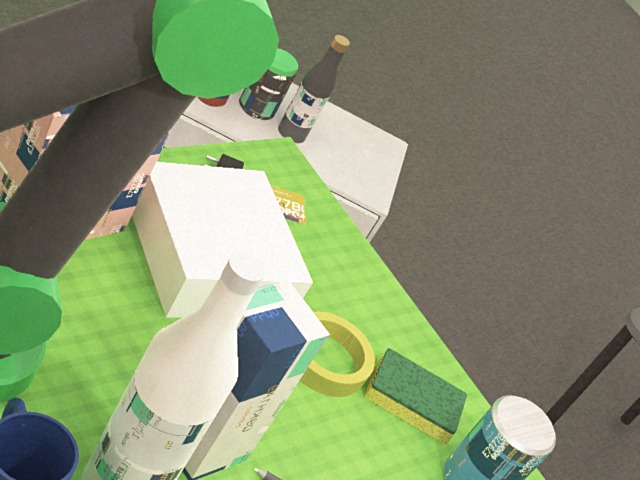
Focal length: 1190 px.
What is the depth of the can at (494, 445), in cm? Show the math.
Real size ≈ 7.2 cm
Endpoints: (473, 427), (529, 474)
Apparent size = sqrt((529 - 473)^2 + (474 - 427)^2) = 73 px
Distance = focal length * real size / apparent size = 1190 * 7.2 / 73 = 117.4 cm
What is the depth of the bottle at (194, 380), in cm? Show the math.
Real size ≈ 7.3 cm
Endpoints: (144, 354), (225, 397)
Apparent size = sqrt((225 - 144)^2 + (397 - 354)^2) = 92 px
Distance = focal length * real size / apparent size = 1190 * 7.3 / 92 = 94.4 cm
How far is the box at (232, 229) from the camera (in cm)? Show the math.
Real size ≈ 16.3 cm
Endpoints: (146, 258), (281, 213)
Apparent size = sqrt((281 - 146)^2 + (258 - 213)^2) = 142 px
Distance = focal length * real size / apparent size = 1190 * 16.3 / 142 = 136.6 cm
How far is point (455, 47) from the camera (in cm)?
391.3
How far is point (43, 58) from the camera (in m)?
0.845
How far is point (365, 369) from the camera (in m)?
1.291
